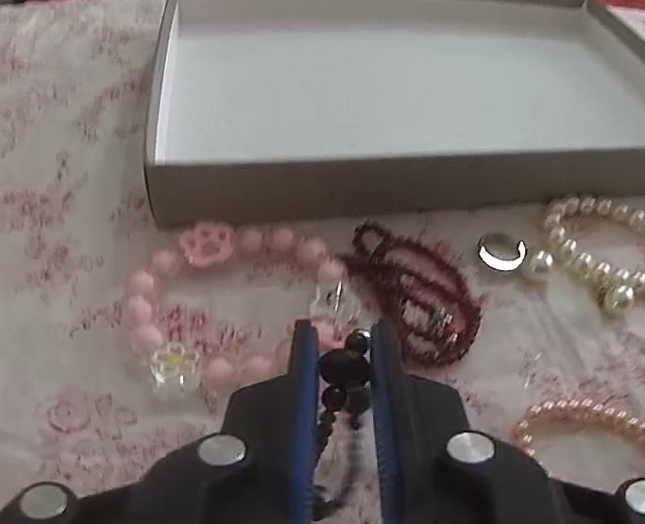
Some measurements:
1. Distance of the point at x=465, y=138 relative to the empty grey tray at x=442, y=181 in cm?
6.9 cm
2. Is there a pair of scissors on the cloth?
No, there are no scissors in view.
3. Out of the point at x=209, y=396 and the point at x=465, y=138, which is closer in?
the point at x=209, y=396
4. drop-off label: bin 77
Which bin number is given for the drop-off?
The drop-off is bin 77.
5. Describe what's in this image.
A gripper is positioned at a black beaded piece of jewelry on a floral cloth, with other beaded jewelry, a ring and an open empty box nearby.
6. Distance of the point at x=445, y=89 from the lens in cm?
33.3 cm
7. Need depth of the empty grey tray at x=442, y=181 from the camera. (Unit: cm)
24.5 cm
